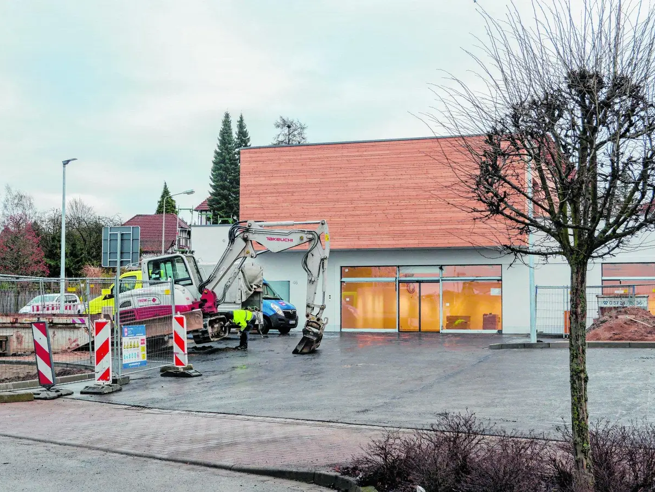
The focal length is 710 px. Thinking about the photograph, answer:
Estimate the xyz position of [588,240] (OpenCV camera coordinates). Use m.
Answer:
(1.86, -0.04, 5.16)

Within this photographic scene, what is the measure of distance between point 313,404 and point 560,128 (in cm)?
733

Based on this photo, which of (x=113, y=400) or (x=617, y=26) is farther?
(x=113, y=400)

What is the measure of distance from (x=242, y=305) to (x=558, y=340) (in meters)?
10.0

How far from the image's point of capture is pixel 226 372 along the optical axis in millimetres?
16133

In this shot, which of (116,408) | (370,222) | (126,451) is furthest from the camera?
(370,222)

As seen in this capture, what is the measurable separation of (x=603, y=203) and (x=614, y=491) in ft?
6.72

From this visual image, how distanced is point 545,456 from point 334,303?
2533 cm

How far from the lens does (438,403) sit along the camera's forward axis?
11.3 metres

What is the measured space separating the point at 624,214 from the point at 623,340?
56.0 ft

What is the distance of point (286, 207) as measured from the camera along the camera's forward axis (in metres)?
31.2

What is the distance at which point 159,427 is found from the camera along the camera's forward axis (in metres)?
9.59

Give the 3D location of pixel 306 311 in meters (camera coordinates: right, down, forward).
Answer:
(-0.62, 1.93, 20.91)

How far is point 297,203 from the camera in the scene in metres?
31.1

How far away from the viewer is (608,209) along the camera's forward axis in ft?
16.5

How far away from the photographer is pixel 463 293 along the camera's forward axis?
30263 millimetres

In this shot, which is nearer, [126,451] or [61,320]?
[126,451]

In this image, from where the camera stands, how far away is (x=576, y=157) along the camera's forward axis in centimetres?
531

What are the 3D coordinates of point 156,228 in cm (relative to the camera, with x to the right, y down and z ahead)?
(-1904, -191, 7858)

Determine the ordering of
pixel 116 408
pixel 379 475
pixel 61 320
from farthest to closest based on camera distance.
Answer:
pixel 61 320
pixel 116 408
pixel 379 475

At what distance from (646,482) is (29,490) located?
5.11m

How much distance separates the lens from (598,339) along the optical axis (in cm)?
2102
